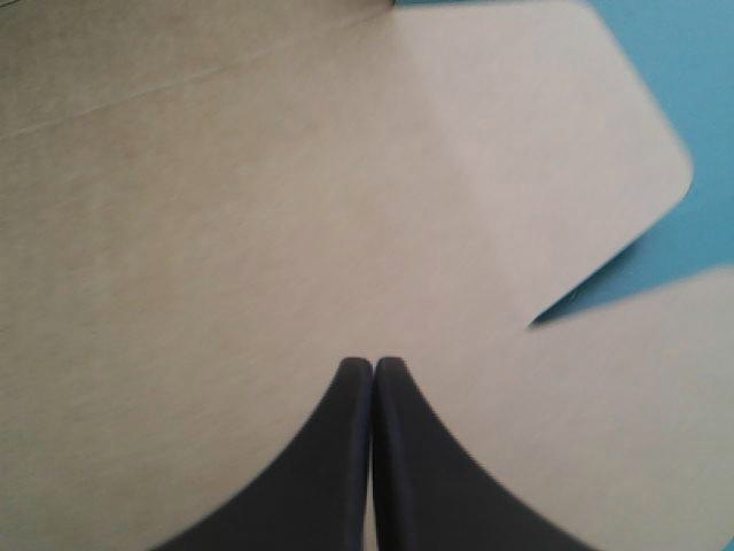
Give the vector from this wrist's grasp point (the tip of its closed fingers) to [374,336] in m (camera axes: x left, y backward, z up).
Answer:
(-0.003, -0.132, -0.007)

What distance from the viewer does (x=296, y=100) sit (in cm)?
32.0

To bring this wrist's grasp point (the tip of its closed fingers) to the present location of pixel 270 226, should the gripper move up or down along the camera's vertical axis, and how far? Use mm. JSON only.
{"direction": "up", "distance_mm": 43}

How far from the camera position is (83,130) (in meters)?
0.307

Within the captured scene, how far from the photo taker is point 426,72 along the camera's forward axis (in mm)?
333

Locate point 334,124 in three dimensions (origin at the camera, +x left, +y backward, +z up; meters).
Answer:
(0.017, -0.312, 0.069)

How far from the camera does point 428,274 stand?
270mm

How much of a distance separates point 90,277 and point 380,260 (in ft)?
0.445

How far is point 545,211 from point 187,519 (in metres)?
0.212

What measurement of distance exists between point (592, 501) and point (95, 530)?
19.0 cm

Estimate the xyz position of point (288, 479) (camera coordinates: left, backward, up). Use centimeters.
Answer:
(1.0, -7.5, -3.0)

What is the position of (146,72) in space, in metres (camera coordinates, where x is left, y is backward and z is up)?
(0.126, -0.327, 0.101)

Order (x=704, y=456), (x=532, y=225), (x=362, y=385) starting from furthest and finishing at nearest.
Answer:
(x=532, y=225), (x=704, y=456), (x=362, y=385)

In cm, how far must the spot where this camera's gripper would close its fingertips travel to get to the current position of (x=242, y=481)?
12.9

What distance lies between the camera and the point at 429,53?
13.38 inches

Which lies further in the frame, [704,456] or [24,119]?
[24,119]

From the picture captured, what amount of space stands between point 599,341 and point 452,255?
0.076 meters

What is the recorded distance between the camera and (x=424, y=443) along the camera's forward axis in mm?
85

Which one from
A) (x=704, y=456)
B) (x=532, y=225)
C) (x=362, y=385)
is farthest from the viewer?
(x=532, y=225)

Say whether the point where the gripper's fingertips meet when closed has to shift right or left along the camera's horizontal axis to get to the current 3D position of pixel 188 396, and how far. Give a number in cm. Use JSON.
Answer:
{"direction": "left", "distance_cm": 7.6}

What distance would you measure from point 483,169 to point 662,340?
11.7 centimetres

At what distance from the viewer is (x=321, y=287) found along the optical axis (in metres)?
0.265

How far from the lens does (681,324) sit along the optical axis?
0.258 meters

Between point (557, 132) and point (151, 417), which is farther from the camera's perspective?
point (557, 132)

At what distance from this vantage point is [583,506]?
0.221 meters

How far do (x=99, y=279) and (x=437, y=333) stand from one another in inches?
6.24

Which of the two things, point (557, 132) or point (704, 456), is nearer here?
point (704, 456)
